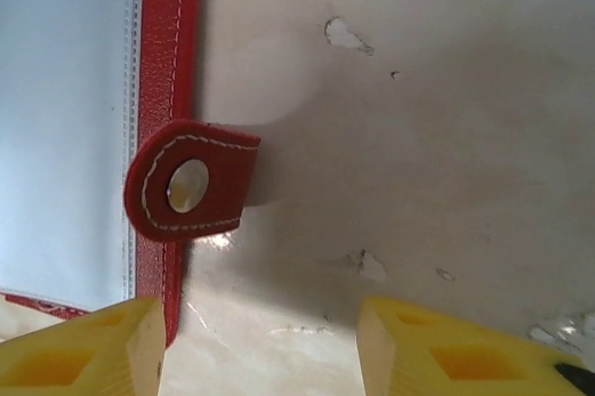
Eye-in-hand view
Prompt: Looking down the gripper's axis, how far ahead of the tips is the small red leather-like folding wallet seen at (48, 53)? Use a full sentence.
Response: The axial distance from the jaws to the small red leather-like folding wallet seen at (48, 53) is 2.0 inches.

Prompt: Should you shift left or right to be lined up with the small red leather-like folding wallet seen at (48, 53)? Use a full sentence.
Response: Measured against the claw, the small red leather-like folding wallet seen at (48, 53) lies left.

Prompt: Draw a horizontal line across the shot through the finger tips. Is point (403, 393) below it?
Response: Yes.

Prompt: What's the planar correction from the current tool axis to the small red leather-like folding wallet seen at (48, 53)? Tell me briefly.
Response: Shift 2.2 inches left and 1.7 inches up.

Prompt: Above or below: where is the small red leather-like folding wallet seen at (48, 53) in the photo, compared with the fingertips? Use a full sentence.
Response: In the photo, the small red leather-like folding wallet seen at (48, 53) is above the fingertips.

